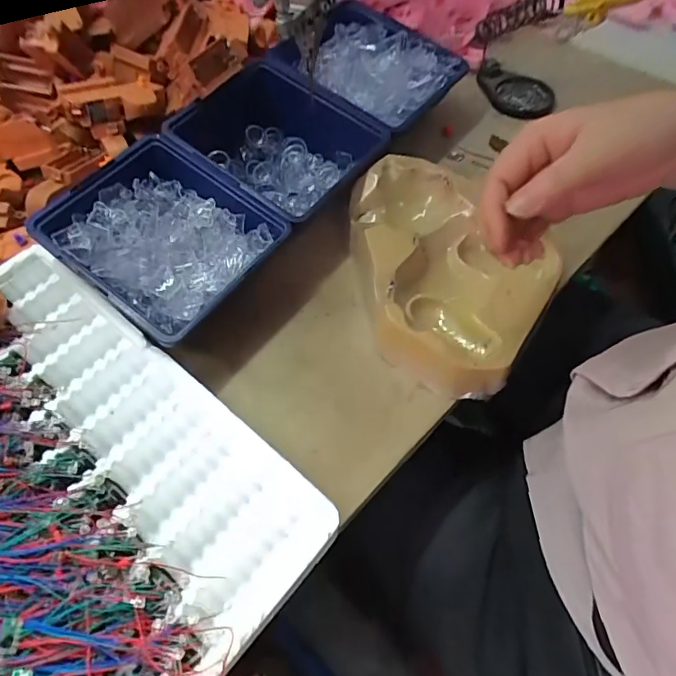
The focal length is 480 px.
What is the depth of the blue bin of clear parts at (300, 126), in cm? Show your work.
Opposite edges: (163, 127), (389, 141)
Actual size ≈ 21.6 cm
Size in pixels = sqrt((389 - 163)^2 + (141 - 127)^2) = 226 px
Depth = focal length * actual size / size in pixels = 480 * 21.6 / 226 = 45.9 cm
